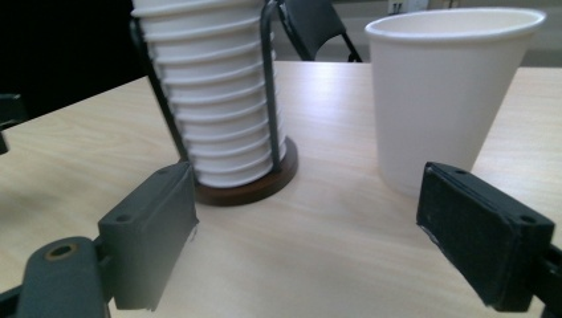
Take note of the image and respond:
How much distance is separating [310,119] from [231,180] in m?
0.147

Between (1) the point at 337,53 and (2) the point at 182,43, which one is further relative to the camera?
(1) the point at 337,53

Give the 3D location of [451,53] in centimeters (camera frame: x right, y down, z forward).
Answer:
(8.3, -5.1, 13.9)

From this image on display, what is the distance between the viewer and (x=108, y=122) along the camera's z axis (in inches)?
15.33

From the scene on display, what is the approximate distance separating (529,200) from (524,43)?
102 mm

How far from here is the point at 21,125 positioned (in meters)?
0.424

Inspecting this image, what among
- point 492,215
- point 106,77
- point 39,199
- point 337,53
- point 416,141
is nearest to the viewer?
point 492,215

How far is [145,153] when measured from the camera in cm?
30.1

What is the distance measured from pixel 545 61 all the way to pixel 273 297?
1633 mm

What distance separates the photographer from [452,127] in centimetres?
16.3

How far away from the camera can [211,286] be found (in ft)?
0.517

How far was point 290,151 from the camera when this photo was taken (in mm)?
246

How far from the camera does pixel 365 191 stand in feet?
0.692

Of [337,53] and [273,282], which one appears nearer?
[273,282]

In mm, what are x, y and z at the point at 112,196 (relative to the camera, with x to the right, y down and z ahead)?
(-141, 32, 240)

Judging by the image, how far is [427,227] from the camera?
9.5 cm

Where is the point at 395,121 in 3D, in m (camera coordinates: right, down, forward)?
(0.072, -0.023, 0.180)

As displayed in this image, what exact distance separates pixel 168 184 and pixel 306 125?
0.245 m

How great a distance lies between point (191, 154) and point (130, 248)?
0.146 metres

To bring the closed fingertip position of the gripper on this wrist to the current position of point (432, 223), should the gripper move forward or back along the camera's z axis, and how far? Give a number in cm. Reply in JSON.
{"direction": "back", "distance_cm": 2.0}

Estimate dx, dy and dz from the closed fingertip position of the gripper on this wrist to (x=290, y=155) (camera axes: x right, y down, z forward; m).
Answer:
(0.000, -0.009, 0.129)

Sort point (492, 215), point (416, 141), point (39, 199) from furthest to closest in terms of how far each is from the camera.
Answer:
point (39, 199) > point (416, 141) > point (492, 215)

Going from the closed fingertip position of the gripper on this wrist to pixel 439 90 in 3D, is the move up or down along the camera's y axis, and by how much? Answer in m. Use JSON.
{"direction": "up", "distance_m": 0.043}

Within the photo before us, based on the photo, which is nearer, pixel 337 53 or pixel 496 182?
pixel 496 182

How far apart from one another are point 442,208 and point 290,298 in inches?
3.67

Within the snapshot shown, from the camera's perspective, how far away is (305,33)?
767 millimetres

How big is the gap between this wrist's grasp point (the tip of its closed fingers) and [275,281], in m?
0.075
